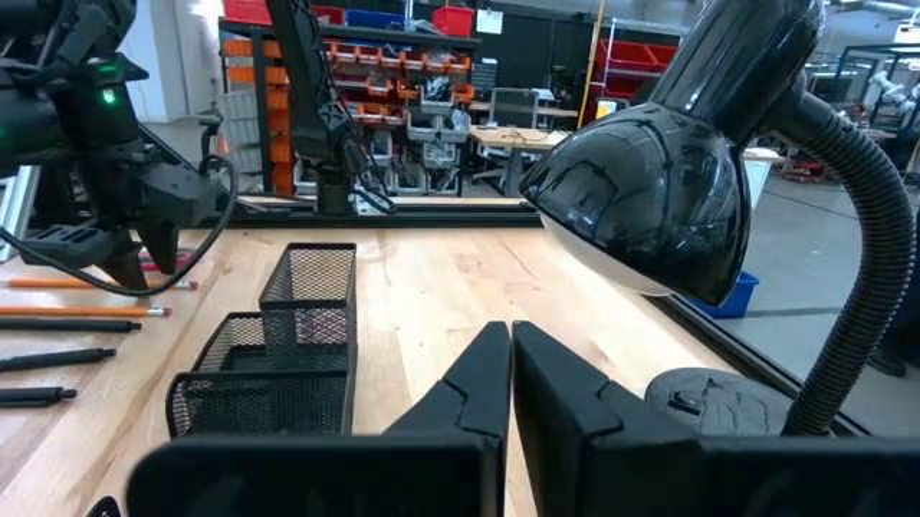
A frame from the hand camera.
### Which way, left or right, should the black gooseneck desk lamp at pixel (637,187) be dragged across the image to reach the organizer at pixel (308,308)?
Left

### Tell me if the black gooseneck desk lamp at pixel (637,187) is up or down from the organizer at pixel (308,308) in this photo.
Up

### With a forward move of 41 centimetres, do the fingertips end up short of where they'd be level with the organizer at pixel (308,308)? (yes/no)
No

